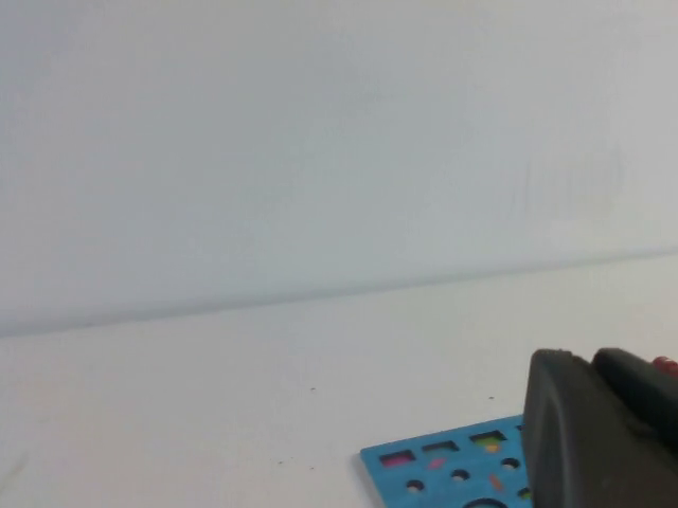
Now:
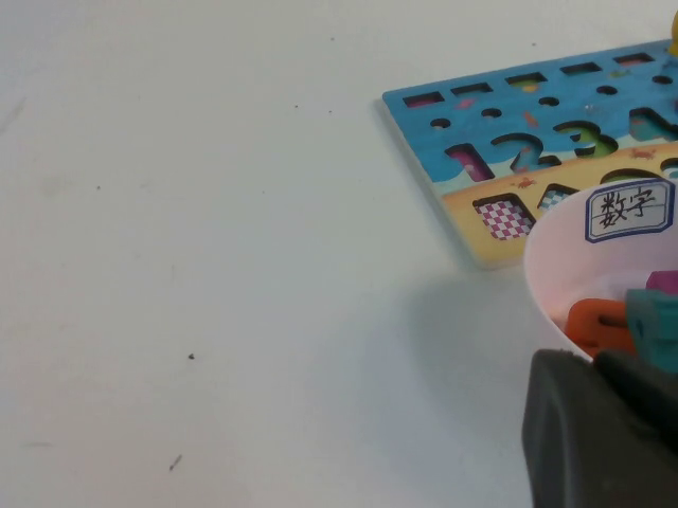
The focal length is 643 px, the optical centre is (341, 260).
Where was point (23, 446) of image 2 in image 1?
out of view
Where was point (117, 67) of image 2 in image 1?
[116, 418]
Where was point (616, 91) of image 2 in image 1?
hidden
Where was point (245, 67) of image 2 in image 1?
[234, 418]
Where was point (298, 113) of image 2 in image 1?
[282, 471]
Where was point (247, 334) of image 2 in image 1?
out of view
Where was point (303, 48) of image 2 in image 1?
[288, 398]
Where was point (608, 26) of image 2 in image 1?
hidden
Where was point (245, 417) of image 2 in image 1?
out of view
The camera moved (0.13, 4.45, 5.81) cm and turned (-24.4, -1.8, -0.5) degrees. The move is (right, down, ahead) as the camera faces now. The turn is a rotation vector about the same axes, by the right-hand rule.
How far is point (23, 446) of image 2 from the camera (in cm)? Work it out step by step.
Match in image 1: out of view, so can't triangulate
Estimated depth ≈ 25.3 cm
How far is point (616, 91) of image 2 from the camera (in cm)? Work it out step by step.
Match in image 1: hidden, so can't triangulate
Estimated depth ≈ 42.1 cm
